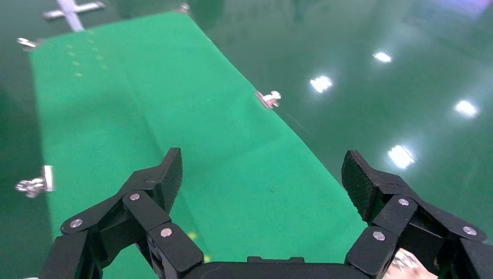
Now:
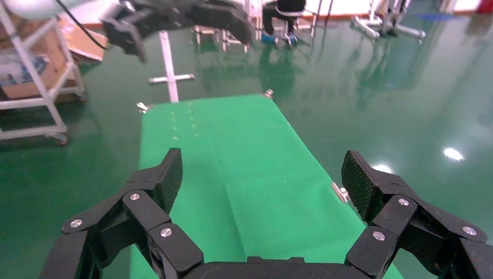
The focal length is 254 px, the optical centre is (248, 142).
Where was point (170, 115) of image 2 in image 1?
[66, 49]
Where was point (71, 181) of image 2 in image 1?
out of view
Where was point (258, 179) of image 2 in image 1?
[180, 103]
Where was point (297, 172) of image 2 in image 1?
[221, 89]
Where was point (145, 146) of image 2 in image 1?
[41, 88]
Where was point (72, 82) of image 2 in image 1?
out of view
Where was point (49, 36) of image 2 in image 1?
out of view
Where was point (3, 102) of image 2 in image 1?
out of view
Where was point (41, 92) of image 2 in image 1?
out of view
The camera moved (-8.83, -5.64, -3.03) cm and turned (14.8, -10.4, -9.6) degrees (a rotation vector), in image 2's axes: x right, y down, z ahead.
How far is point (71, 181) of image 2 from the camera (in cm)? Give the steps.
Match in image 1: out of view, so can't triangulate
Depth ≈ 171.4 cm
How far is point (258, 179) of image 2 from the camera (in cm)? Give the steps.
Match in image 1: (180, 103)
Lens distortion: small
With the camera's turn undone = (180, 103) rotated by (-14.8, 10.4, 9.6) degrees = (230, 162)
Shift in x = 230 - 258 = -28 px
Pixels from centre = 230 - 248 = -18 px
Depth = (focal length · move right - pixels from centre · move ahead) / shift = (254 · (-8.83) - (-18) · (-3.03)) / (-28) = (-2242.82 - 54.54) / (-28) = -2297.36 / (-28) = 82.0 cm
